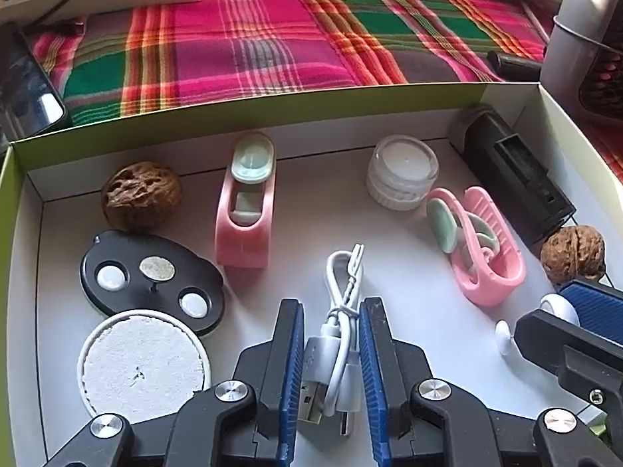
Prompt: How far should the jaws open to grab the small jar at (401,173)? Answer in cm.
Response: 2.6 cm, roughly.

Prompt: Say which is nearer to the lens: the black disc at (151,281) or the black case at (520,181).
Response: The black disc, by the look of it.

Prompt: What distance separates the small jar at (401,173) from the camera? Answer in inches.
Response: 6.0 in, roughly.

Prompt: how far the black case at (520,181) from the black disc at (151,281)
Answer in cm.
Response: roughly 14.6 cm

